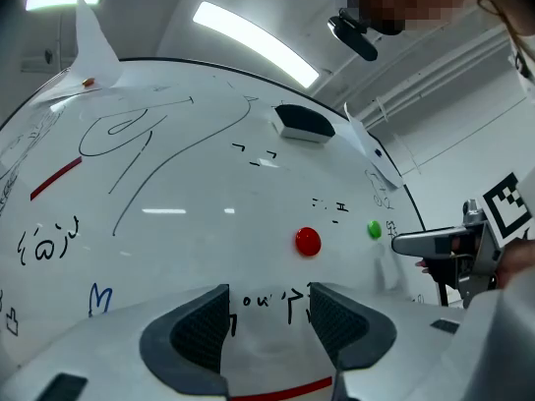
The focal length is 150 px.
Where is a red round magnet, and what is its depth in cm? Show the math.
Location: (309, 241)
Opposite edges: (307, 227), (307, 257)
Size in pixels = 257 - 227 = 30 px
Physical size ≈ 3.0 cm
Depth = focal length × physical size / size in pixels = 150 × 3.0 / 30 = 15.0 cm
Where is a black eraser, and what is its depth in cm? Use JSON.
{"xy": [302, 122], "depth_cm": 21.5}
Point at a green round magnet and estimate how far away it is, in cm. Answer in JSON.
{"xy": [374, 227], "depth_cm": 20.4}
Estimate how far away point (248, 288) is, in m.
0.112
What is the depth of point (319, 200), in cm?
18.9
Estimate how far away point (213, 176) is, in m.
0.145
